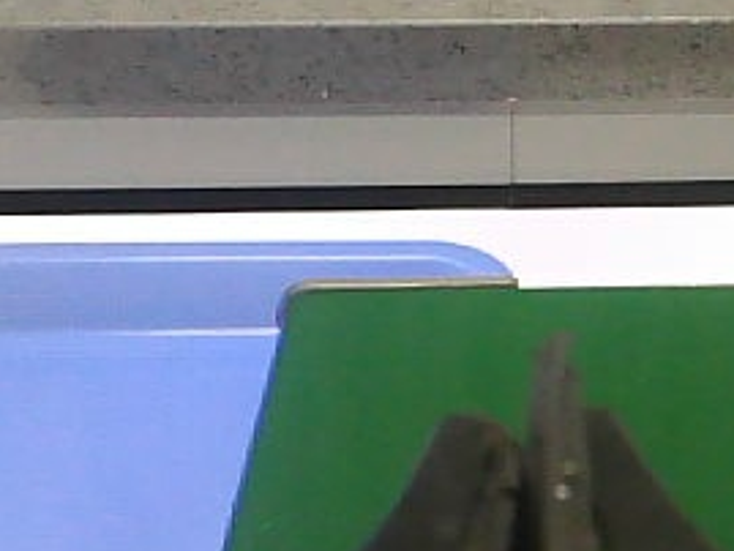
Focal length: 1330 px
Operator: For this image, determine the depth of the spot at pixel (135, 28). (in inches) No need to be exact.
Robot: 23 inches
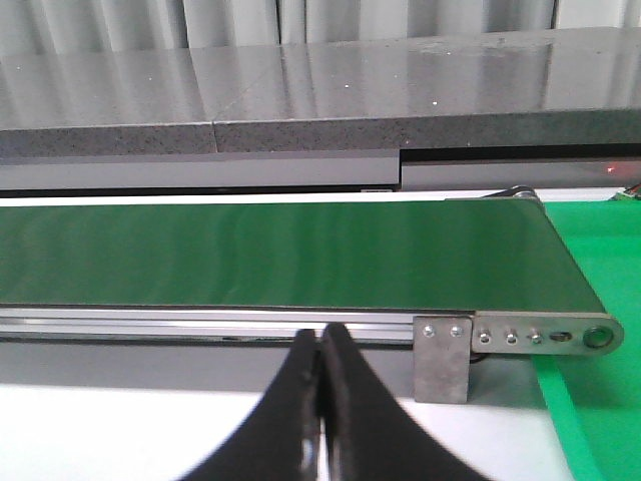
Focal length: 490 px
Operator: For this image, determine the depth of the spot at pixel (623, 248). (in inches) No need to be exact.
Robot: 18 inches
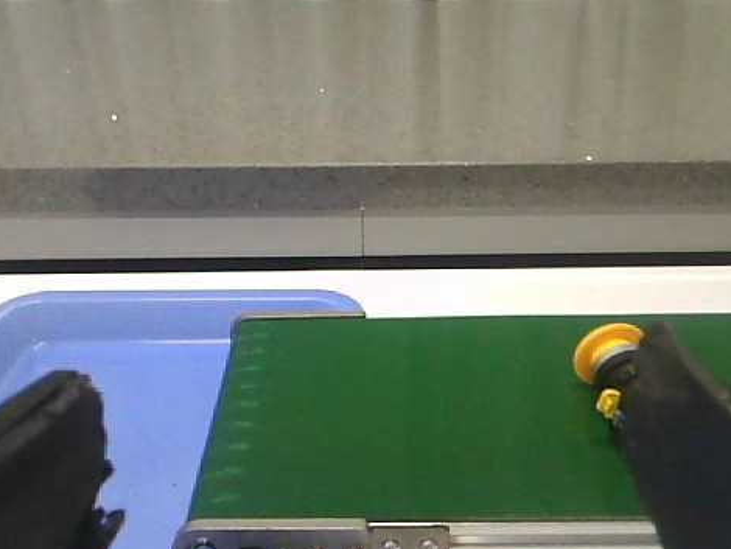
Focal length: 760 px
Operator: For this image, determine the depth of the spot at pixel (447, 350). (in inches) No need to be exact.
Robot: 17 inches
